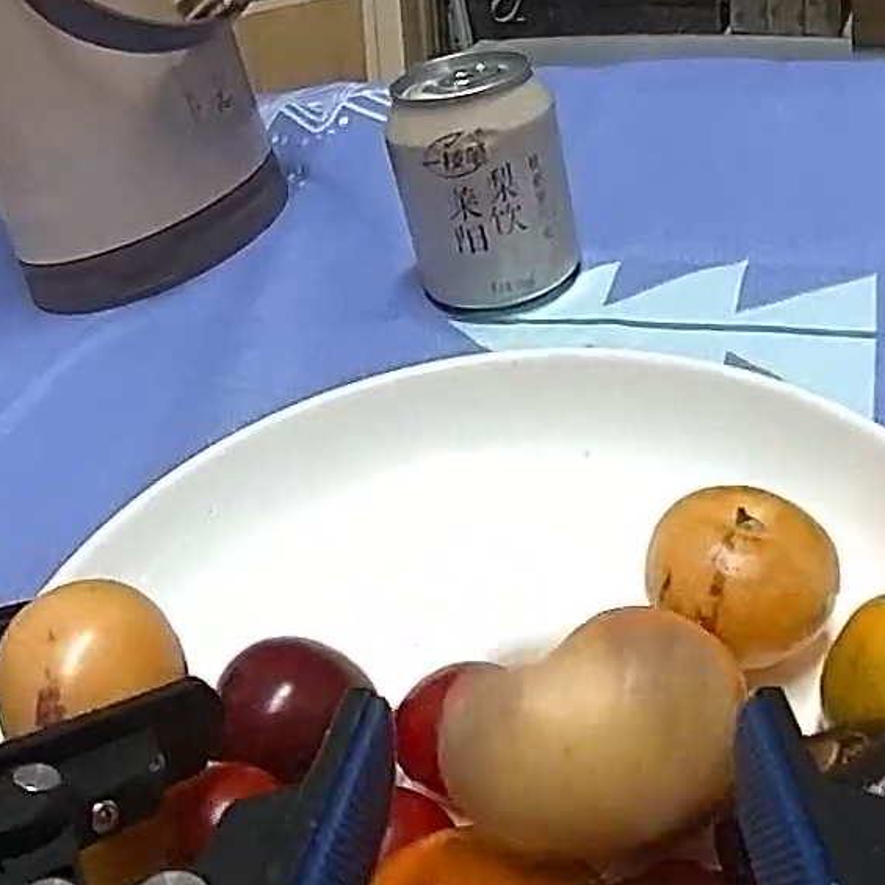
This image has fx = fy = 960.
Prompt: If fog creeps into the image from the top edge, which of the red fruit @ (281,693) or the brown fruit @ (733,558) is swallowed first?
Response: the brown fruit

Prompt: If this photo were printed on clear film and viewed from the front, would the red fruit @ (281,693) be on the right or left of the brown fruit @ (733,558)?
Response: left

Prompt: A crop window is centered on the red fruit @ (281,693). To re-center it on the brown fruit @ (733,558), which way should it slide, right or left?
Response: right

